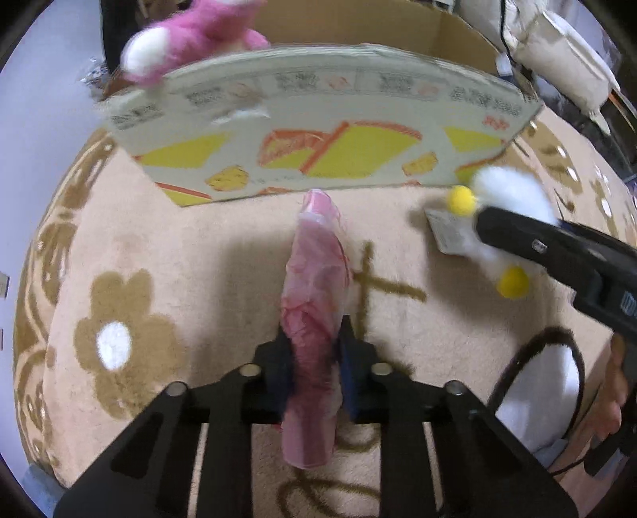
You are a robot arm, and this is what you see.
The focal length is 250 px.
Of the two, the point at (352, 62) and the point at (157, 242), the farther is the point at (157, 242).
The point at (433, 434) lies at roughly 0.057 m from the camera.
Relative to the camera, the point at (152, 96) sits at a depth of 0.070 m.
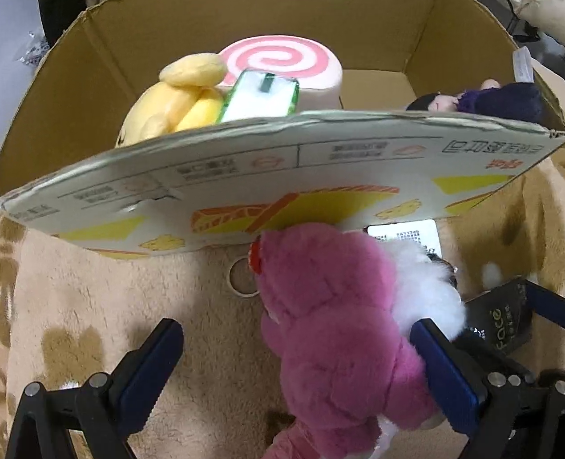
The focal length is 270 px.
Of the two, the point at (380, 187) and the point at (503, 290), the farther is the point at (503, 290).
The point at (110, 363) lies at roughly 0.138 m from the camera.
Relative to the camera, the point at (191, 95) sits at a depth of 0.101 m.
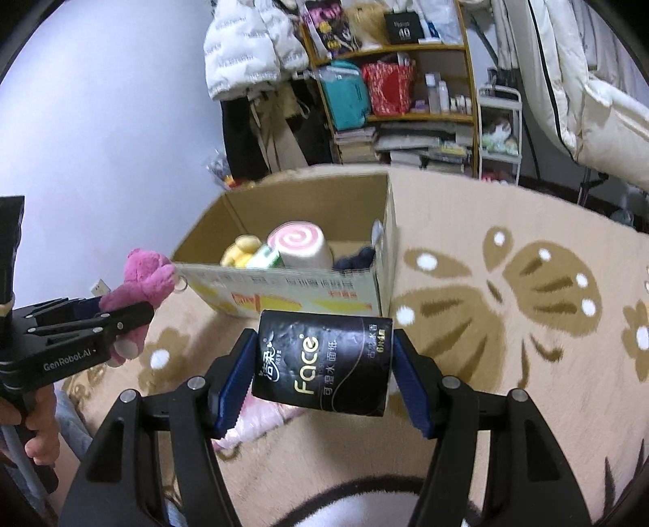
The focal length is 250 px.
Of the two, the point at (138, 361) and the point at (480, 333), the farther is the point at (138, 361).
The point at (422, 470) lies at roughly 0.148 m from the camera.
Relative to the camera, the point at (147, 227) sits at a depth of 1.027 m.
